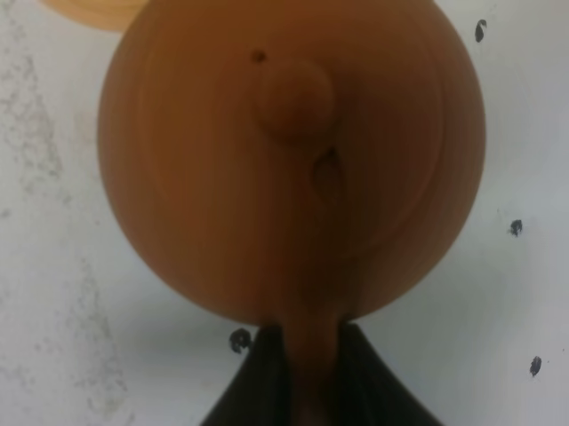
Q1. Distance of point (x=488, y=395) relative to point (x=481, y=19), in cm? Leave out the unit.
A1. 18

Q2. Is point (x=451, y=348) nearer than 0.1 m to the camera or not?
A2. No

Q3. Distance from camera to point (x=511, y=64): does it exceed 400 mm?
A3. No

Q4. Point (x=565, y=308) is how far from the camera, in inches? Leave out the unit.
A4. 11

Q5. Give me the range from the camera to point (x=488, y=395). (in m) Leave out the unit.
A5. 0.27

